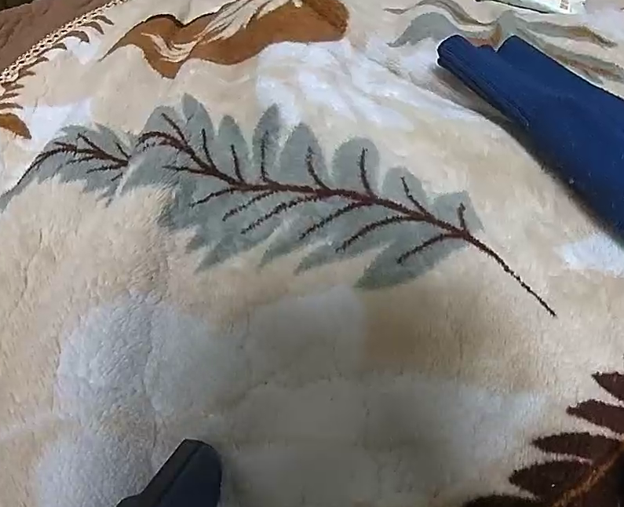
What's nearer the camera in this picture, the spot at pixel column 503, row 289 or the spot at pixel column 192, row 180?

spot at pixel column 503, row 289

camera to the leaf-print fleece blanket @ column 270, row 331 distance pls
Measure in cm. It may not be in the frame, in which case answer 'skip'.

14.1

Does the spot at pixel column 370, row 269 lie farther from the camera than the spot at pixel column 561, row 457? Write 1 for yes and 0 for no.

1

